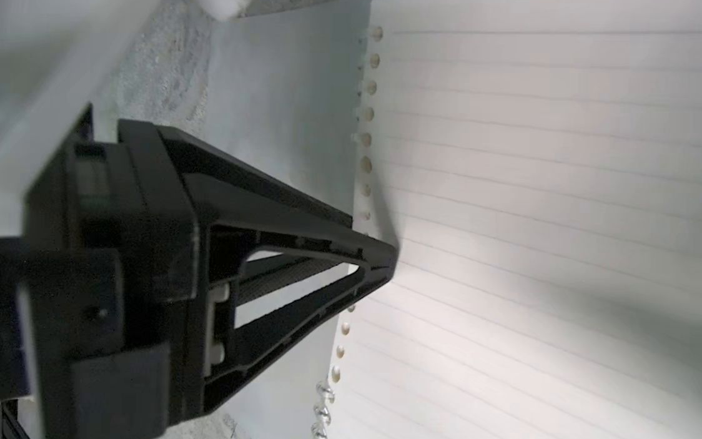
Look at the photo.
point (538, 285) camera depth: 13 cm
depth of point (485, 42): 15 cm
measured distance point (538, 285) to point (485, 42): 8 cm
camera range to point (248, 353): 14 cm
